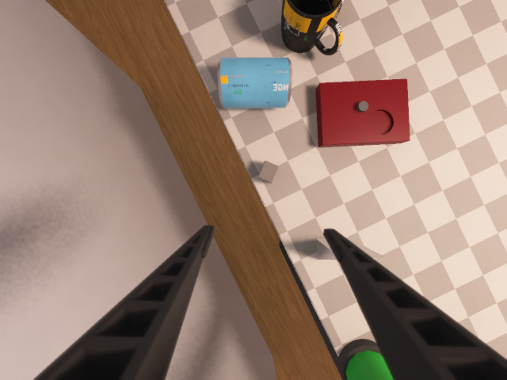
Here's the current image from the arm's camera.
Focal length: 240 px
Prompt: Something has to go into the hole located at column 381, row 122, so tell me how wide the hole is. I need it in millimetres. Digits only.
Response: 42

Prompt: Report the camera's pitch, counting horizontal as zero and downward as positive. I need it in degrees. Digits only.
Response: 89

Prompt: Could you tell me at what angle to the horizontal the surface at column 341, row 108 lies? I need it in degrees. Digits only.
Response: 0

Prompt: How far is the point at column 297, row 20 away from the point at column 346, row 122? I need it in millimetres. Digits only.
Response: 169

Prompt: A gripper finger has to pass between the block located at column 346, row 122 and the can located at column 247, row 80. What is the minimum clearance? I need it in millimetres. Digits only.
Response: 53

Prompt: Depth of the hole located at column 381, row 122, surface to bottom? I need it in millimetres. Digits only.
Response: 6

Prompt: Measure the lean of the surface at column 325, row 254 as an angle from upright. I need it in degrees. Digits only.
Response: 0

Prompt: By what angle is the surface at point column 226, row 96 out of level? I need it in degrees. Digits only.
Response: 55

